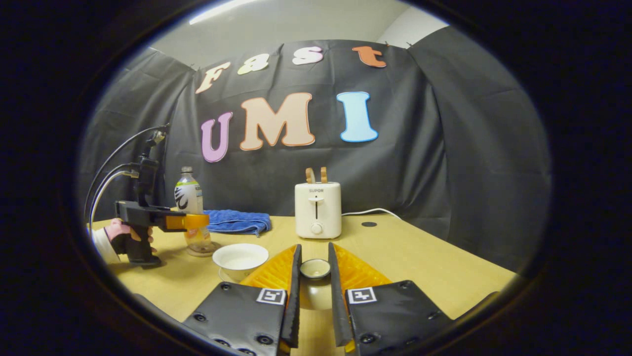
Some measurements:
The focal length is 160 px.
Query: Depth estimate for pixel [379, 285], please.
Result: Roughly 0.072 m from the viewpoint.
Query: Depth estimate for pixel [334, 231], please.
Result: Roughly 0.431 m from the viewpoint.
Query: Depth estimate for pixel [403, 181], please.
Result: Roughly 0.646 m from the viewpoint.
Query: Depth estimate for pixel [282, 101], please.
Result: Roughly 0.744 m from the viewpoint.
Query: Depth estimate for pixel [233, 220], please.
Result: Roughly 0.493 m from the viewpoint.
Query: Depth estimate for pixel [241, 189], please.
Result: Roughly 0.809 m from the viewpoint.
